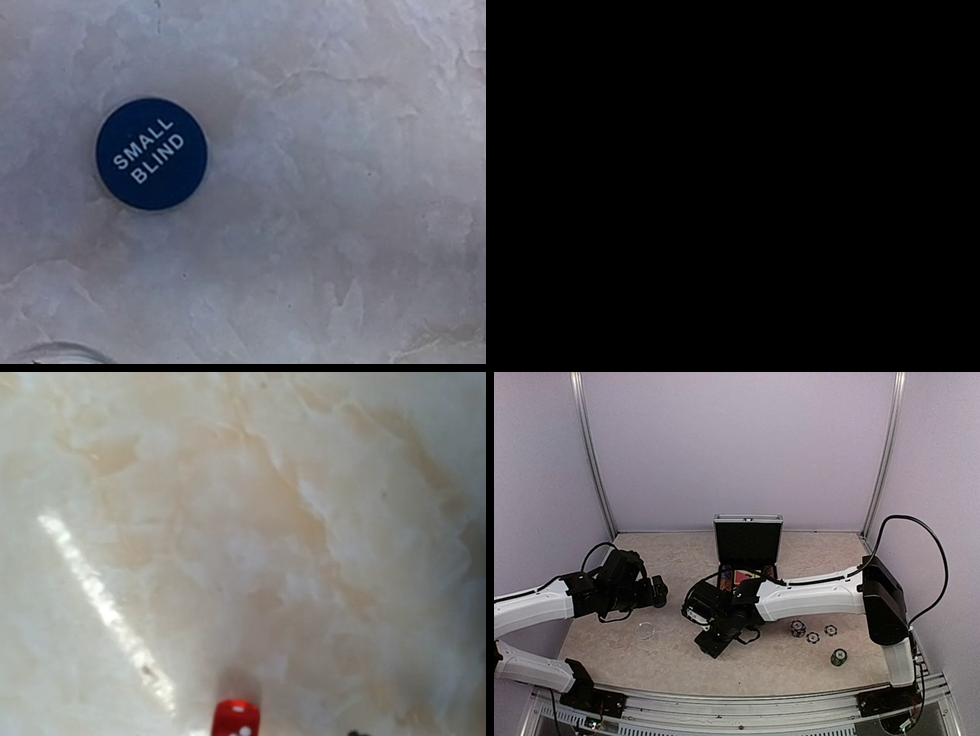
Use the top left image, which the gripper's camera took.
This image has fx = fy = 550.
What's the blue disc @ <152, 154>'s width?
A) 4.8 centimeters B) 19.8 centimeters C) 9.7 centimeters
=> A)
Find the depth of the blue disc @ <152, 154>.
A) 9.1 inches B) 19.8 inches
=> A)
